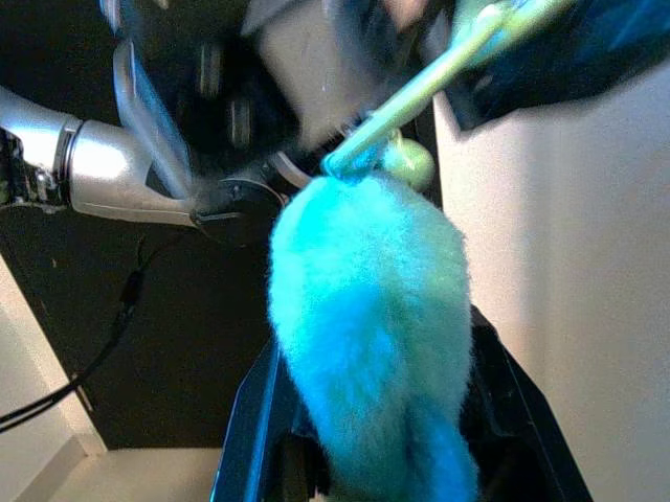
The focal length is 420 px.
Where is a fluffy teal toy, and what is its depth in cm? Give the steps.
Pixel: (371, 302)
Endpoints: (279, 342), (470, 334)
Apparent size = √((470 − 279)² + (342 − 334)²) = 191 px
Actual size ≈ 3.2 cm
Depth = focal length × actual size / apparent size = 420 × 3.2 / 191 = 7.0 cm
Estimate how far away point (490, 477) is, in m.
0.069
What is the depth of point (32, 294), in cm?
92.1
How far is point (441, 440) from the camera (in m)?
0.062
